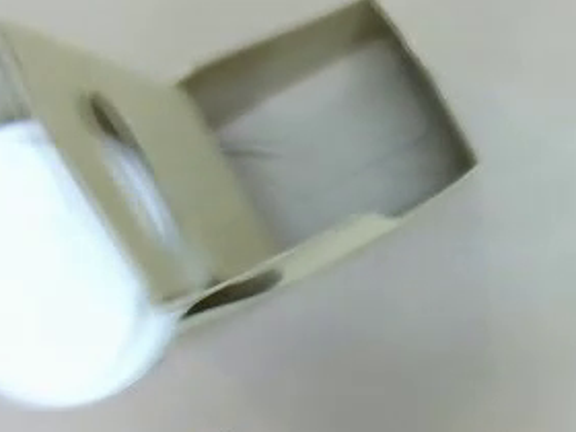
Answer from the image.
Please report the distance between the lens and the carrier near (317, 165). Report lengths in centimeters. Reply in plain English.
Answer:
The range from the camera to the carrier near (317, 165) is 38.2 cm.
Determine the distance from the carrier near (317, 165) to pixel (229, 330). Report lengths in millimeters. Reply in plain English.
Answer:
The vector from the carrier near (317, 165) to pixel (229, 330) has a length of 98 mm.
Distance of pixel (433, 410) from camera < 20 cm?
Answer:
No
